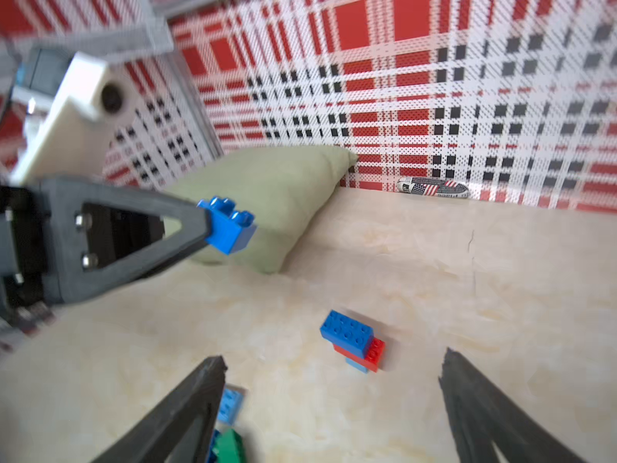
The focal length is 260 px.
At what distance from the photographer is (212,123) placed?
87.5 cm

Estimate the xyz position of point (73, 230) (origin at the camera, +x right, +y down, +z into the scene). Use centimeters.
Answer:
(-12.9, -0.1, 15.5)

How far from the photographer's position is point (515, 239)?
0.438 m

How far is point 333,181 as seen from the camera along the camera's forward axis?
622mm

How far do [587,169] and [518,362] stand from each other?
39.1 cm

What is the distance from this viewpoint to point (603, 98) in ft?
1.238

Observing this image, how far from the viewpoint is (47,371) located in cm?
51.7

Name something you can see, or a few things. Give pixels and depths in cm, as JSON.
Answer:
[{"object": "blue toy brick", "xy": [351, 338], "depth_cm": 33.0}]

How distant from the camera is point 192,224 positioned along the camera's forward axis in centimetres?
16.5

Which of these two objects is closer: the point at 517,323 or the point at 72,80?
the point at 72,80

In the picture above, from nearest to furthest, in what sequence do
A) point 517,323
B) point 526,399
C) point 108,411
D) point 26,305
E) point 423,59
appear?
point 26,305
point 526,399
point 517,323
point 108,411
point 423,59

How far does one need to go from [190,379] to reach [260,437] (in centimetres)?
31.8

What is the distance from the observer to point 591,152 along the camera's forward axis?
423 millimetres

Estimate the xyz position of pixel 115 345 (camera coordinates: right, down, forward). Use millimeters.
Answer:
(-355, 198, 515)

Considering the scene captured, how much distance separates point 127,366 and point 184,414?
0.509 metres

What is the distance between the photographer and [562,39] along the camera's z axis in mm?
365

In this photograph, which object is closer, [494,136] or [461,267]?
[461,267]

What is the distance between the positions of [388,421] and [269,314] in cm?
24.3
